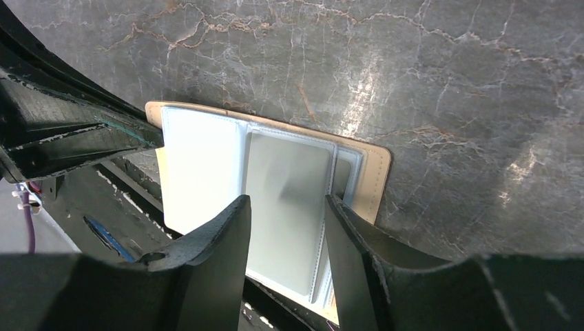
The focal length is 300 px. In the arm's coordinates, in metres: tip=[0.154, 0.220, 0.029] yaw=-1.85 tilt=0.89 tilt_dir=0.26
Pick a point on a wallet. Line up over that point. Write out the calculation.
Wallet: pixel (232, 154)
Going straight down, the gripper lands at: (303, 194)
Gap right in the image: about -0.046 m
Gap up in the image: about 0.020 m
Image right, in the arm's axes = (cos(yaw), sin(yaw)) = (cos(-1.85), sin(-1.85)) = (-0.276, -0.961)
Image up, in the arm's axes = (-sin(yaw), cos(yaw)) = (0.961, -0.276)
Move = gap right * image right + gap up * image up = -0.046 * (-0.276, -0.961) + 0.020 * (0.961, -0.276) = (0.032, 0.039) m
Goal = tip + move = (0.154, 0.220) + (0.032, 0.039) = (0.186, 0.259) m
Distance to move = sqrt(0.032^2 + 0.039^2) = 0.050 m
Lined up already (within 0.02 m)? 0.050 >= 0.02, so no
